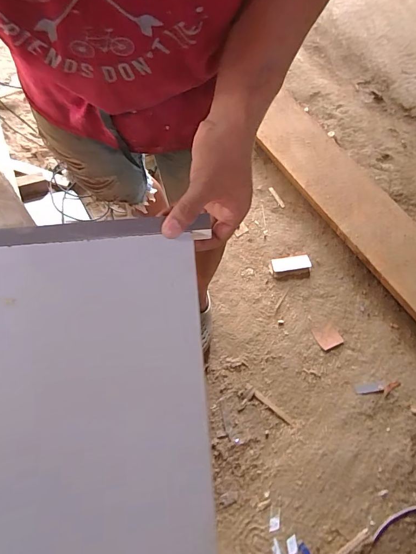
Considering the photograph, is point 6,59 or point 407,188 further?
point 6,59

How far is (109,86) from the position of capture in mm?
359

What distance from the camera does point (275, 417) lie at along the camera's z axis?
3.697ft

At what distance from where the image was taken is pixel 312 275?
4.258ft

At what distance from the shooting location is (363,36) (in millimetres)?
1587

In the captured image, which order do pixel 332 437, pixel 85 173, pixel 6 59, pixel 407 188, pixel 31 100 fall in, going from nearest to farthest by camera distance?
pixel 31 100, pixel 85 173, pixel 332 437, pixel 407 188, pixel 6 59

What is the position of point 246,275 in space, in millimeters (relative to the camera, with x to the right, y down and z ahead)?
(148, -8, 1298)

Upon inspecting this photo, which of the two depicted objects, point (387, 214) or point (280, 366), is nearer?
point (280, 366)

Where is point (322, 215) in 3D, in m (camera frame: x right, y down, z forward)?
(0.459, -0.251, 1.349)

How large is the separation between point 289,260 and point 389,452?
719mm

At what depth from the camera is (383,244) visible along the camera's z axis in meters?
1.291

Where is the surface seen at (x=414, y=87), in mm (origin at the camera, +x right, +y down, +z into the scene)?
(947, -871, 1518)

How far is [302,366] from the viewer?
46.71 inches

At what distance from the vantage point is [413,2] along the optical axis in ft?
5.433

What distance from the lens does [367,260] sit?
126.9cm

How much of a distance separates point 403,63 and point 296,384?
5.100 feet

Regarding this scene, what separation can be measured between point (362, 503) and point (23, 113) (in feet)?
6.559

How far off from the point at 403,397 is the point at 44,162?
64.98 inches

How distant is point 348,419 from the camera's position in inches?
44.31

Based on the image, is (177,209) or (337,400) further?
(337,400)

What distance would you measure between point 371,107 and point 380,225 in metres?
0.592

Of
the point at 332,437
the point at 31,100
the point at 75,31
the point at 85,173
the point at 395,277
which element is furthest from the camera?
the point at 395,277

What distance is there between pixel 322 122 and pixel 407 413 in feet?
3.952
